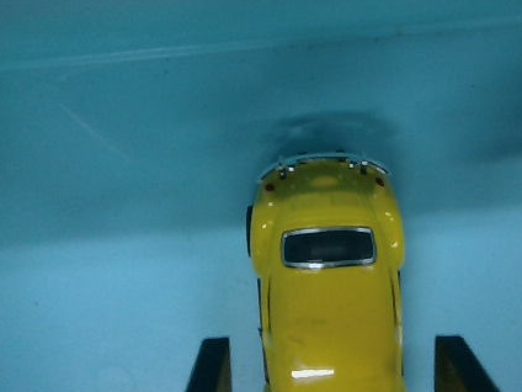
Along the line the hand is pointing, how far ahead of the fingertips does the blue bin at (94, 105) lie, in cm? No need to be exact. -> 3
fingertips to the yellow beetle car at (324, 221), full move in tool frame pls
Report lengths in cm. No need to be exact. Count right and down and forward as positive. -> [0, -4, 0]
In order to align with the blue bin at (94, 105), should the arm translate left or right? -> left
